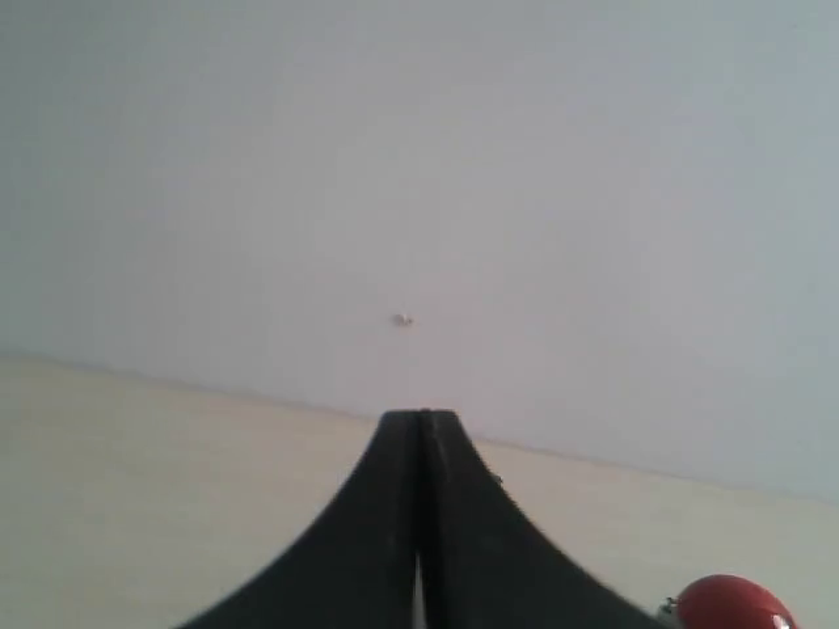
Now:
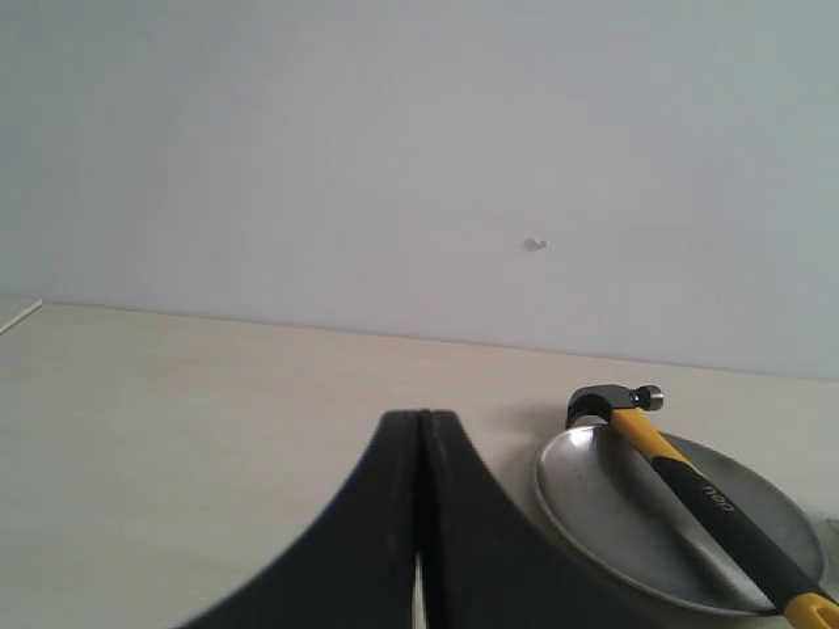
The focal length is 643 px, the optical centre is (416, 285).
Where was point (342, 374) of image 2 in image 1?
[191, 449]
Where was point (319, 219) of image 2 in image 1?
[187, 285]
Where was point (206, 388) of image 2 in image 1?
[34, 460]
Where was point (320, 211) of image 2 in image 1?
[189, 278]
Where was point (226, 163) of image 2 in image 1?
[92, 218]
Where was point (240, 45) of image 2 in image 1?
[123, 106]
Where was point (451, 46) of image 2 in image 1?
[340, 140]
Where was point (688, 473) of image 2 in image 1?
hidden
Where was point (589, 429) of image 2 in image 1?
hidden
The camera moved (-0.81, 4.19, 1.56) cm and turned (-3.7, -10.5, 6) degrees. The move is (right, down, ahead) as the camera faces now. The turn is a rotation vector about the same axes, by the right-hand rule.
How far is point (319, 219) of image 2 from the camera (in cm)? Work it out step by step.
Same point in image 1: (187, 285)
Lens distortion: small
Corrected for the turn = (187, 285) rotated by (3.7, 10.5, -6) degrees = (312, 261)
Disparity in y = 261 - 219 = 42 px
Pixels from centre = 261 - 285 = -24 px
Depth = (focal length * move down - pixels from centre * move ahead) / disparity = (643 * 4.19 - (-24) * 1.56) / 42 = (2694.17 - (-37.44)) / 42 = 2731.61 / 42 = 65.0 cm
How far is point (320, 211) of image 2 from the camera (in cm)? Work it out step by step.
Same point in image 1: (189, 278)
Lens distortion: small
Corrected for the turn = (189, 278) rotated by (3.7, 10.5, -6) degrees = (313, 254)
Disparity in y = 254 - 211 = 43 px
Pixels from centre = 254 - 285 = -31 px
Depth = (focal length * move down - pixels from centre * move ahead) / disparity = (643 * 4.19 - (-31) * 1.56) / 43 = (2694.17 - (-48.36)) / 43 = 2742.53 / 43 = 63.8 cm
